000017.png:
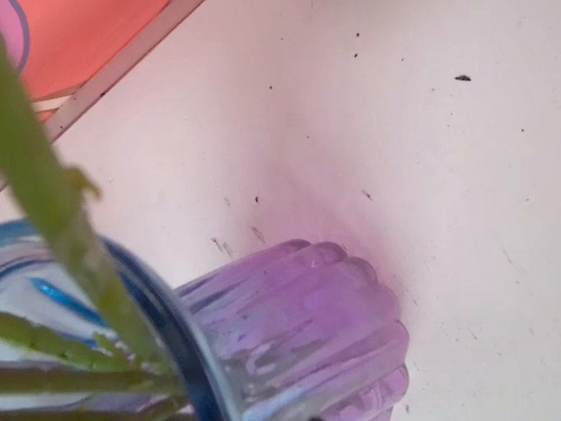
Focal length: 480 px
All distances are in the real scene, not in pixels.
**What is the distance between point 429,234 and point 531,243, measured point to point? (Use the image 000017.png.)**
Point 531,243 lies at a distance from point 429,234 of about 5 cm.

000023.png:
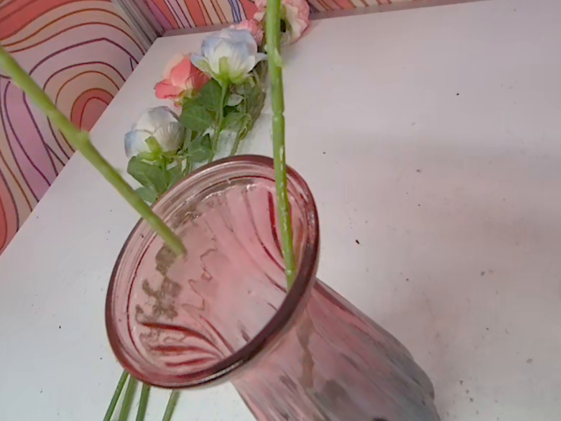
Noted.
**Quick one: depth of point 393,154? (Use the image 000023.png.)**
Relative to the camera, point 393,154 sits at a depth of 47 cm.

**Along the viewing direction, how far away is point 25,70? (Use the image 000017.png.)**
From where the picture was taken, point 25,70 is about 36 cm away.

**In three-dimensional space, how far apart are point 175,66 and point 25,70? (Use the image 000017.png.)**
A straight line from point 175,66 to point 25,70 would be 12 cm long.

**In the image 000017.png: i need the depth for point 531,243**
Measured from the camera, point 531,243 is 26 cm away.

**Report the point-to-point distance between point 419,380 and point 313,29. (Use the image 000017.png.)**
Measured point to point, point 419,380 and point 313,29 are 21 cm apart.

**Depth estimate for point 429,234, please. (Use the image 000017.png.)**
Seen from the camera, point 429,234 lies at a depth of 28 cm.

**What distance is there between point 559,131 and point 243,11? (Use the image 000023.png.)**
The distance separating point 559,131 and point 243,11 is roughly 51 cm.

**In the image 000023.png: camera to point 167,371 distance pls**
Point 167,371 has a depth from the camera of 17 cm.

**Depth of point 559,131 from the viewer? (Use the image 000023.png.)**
Relative to the camera, point 559,131 sits at a depth of 41 cm.

